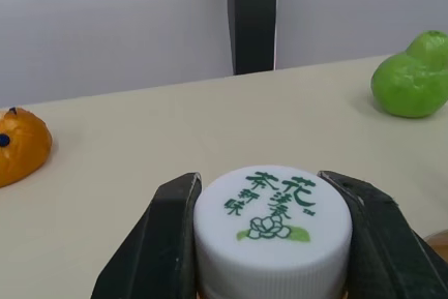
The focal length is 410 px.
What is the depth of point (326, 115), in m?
0.427
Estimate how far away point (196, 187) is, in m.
0.088
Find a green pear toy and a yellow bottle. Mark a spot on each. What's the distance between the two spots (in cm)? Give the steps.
Green pear toy: pixel (412, 83), depth ≈ 39.0 cm
Yellow bottle: pixel (271, 223), depth ≈ 7.5 cm
Offset across the image ≈ 18.6 cm
Depth offset = 39.0 - 7.5 = 31.5 cm
Distance = √(offset across the image² + depth offset²) = √(18.6² + 31.5²) = 36.6 cm
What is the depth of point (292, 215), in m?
0.077
